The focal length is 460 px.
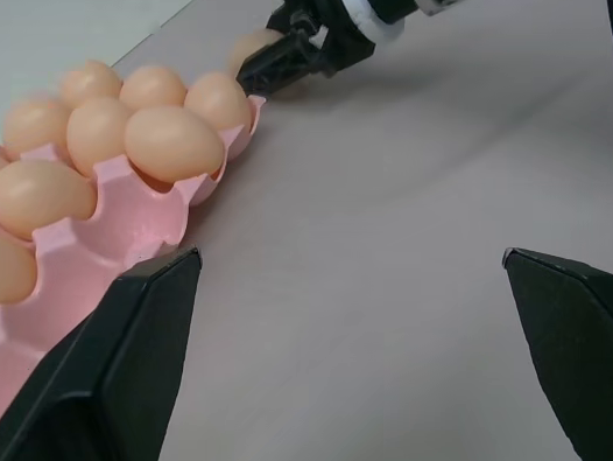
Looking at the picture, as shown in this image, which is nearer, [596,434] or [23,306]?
[596,434]

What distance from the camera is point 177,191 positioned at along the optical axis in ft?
0.72

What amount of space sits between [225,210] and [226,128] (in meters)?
0.04

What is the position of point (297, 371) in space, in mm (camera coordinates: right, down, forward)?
(-4, 58, 186)

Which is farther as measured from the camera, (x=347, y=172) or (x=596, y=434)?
(x=347, y=172)

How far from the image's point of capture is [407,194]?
25.4 centimetres

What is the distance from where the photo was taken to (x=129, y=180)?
0.22 m

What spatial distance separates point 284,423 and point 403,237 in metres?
0.11

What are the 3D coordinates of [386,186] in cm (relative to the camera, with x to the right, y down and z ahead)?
(4.5, -2.5, 25.9)

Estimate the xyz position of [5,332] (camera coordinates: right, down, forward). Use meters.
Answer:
(-0.113, 0.038, 0.170)

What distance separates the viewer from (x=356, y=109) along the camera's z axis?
0.31 metres

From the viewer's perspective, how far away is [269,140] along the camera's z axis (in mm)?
295

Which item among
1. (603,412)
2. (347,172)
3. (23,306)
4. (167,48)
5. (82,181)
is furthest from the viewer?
(167,48)

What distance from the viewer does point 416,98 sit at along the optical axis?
1.038 feet

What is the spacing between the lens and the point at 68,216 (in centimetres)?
20.6

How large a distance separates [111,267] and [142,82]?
4.87 inches

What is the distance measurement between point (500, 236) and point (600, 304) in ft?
0.55

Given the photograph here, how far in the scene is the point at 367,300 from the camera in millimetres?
207

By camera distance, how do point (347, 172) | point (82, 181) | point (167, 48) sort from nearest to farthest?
point (82, 181)
point (347, 172)
point (167, 48)

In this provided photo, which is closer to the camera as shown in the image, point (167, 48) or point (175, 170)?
point (175, 170)

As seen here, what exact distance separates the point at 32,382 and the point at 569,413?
0.09 m

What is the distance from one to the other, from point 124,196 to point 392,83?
0.20m

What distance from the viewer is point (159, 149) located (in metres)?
0.22
